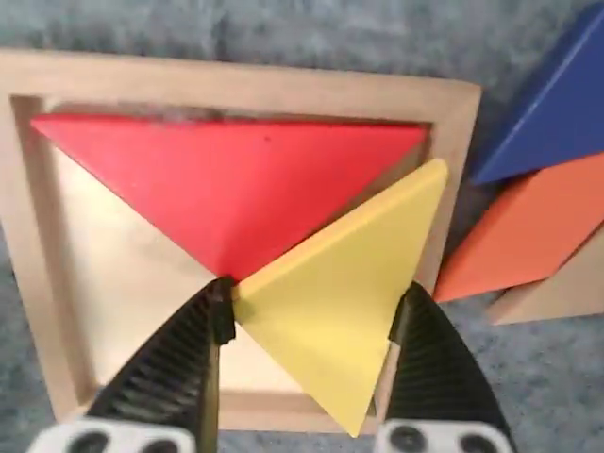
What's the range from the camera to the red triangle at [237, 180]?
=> It's about 10.8 centimetres away.
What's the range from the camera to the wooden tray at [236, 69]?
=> It's about 9.8 centimetres away.
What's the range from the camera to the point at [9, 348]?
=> It's about 14.7 centimetres away.
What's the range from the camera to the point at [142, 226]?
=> It's about 12.3 centimetres away.
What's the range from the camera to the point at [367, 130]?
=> It's about 10.2 centimetres away.
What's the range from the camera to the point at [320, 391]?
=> It's about 13.3 centimetres away.
